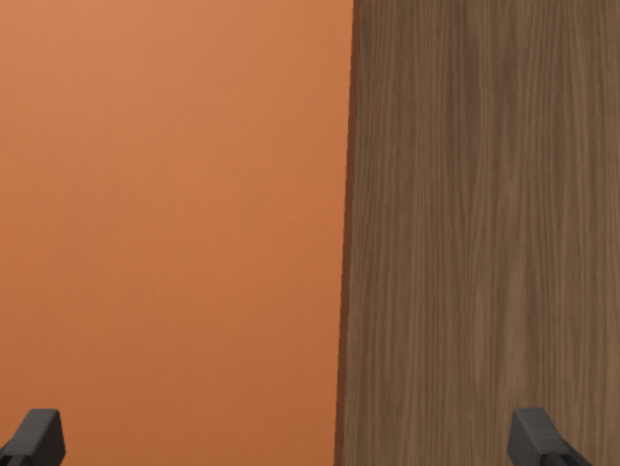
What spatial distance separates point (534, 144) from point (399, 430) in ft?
1.770

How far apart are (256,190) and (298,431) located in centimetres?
6.6

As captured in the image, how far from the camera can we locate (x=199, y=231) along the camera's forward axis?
173 mm

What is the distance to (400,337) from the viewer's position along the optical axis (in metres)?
1.066

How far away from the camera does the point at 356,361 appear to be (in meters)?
1.065

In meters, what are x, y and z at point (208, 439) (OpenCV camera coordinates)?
(-0.027, 0.055, 0.164)

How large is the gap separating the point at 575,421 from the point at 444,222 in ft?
1.266

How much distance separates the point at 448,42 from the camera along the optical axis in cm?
114.1

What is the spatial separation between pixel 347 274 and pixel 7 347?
98 mm

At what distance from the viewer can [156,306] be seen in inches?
6.72

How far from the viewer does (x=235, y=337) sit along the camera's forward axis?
16.8cm

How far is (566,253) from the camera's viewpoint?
106.8 centimetres

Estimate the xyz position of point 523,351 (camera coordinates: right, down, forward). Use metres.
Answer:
(0.354, 0.197, 1.048)

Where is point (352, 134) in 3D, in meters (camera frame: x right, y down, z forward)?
(0.012, -0.027, 0.176)

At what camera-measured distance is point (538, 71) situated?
3.676ft

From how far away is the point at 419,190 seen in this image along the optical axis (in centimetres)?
110.3
